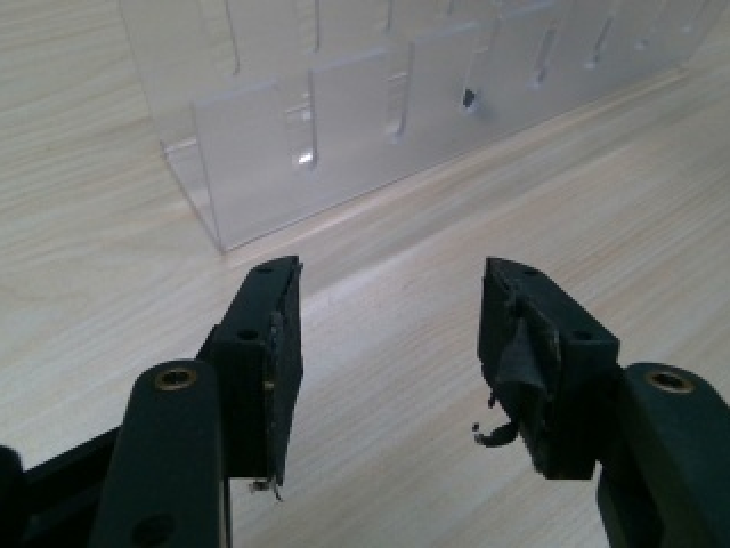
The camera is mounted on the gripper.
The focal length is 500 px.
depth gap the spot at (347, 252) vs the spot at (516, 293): 10.5 cm
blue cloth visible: no
